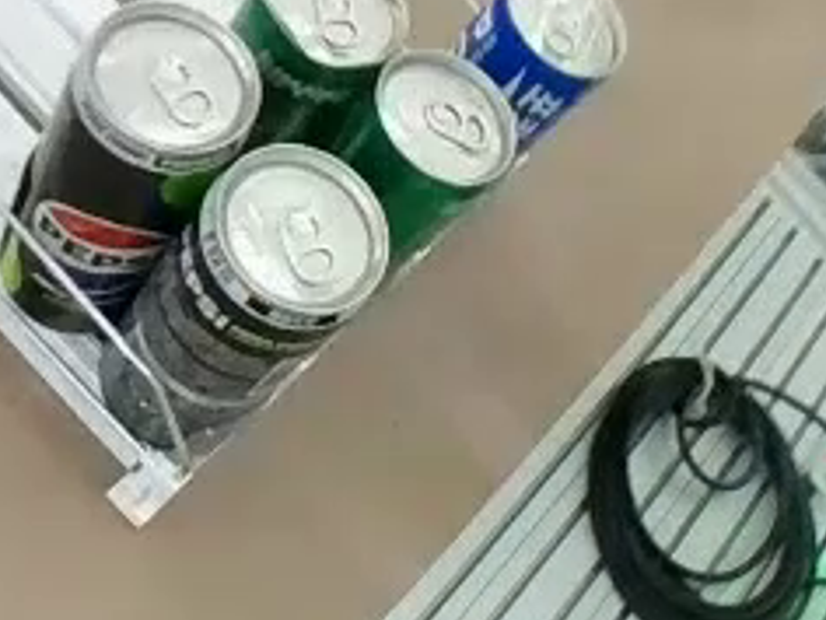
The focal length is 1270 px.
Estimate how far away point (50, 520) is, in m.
0.444
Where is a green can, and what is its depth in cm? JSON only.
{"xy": [320, 19], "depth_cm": 39.4}
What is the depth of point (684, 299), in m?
0.817
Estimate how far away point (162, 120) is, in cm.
35.0
